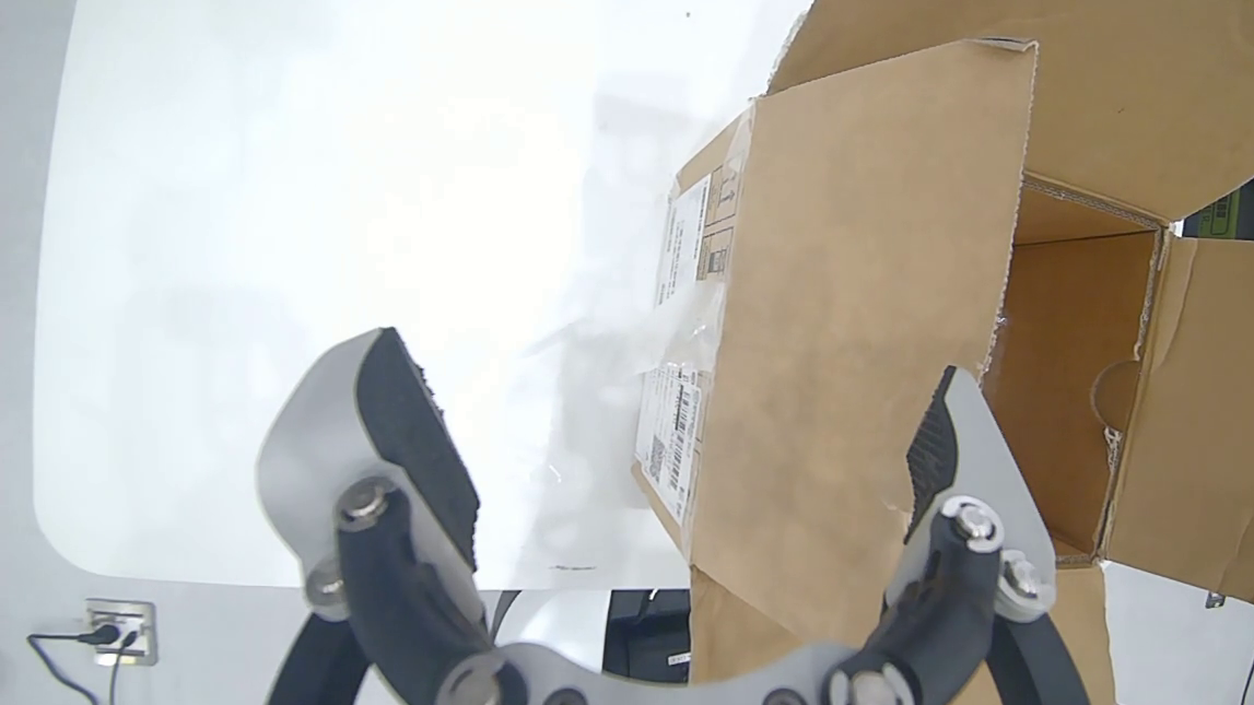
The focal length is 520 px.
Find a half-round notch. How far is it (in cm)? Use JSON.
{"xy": [1112, 398], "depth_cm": 35.2}
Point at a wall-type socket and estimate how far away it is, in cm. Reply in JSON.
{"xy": [128, 625], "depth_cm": 81.4}
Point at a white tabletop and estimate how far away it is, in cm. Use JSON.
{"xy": [362, 148], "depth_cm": 34.4}
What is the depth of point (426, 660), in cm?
6.5
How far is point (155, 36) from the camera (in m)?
0.303
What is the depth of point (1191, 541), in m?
0.317
